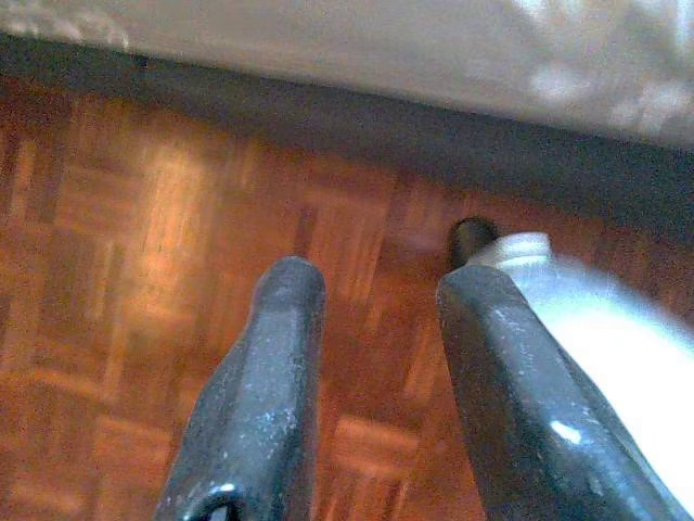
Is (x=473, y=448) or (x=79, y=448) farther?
(x=79, y=448)

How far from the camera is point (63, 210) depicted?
2.299 ft

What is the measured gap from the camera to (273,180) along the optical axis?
653mm

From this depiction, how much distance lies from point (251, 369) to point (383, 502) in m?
0.754

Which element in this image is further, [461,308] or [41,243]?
[41,243]

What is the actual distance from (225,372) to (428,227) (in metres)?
0.594

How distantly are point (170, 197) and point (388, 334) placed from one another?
40.2 centimetres

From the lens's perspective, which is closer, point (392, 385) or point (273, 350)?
point (273, 350)

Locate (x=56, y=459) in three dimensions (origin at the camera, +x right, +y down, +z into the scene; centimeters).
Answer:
(-53.0, 35.8, 76.8)

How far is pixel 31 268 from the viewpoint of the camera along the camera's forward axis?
72.2 cm

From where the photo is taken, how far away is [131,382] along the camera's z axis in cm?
72.7

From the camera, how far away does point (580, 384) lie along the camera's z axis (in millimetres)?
60

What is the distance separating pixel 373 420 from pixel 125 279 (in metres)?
0.461

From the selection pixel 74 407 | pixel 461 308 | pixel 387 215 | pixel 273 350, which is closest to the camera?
pixel 273 350

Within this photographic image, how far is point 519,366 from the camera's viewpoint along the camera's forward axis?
0.063 m

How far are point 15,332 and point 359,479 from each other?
634 millimetres

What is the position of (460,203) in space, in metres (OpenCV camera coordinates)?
(0.156, -0.082, 0.629)

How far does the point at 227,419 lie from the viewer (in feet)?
0.185

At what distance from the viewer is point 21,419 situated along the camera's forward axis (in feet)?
2.487

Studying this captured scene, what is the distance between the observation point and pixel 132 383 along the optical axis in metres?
0.727

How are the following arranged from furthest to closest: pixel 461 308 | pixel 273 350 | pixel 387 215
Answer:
pixel 387 215 → pixel 461 308 → pixel 273 350

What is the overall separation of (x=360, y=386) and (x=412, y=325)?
0.130 metres

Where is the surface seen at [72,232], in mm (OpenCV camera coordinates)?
(-457, -44, 700)
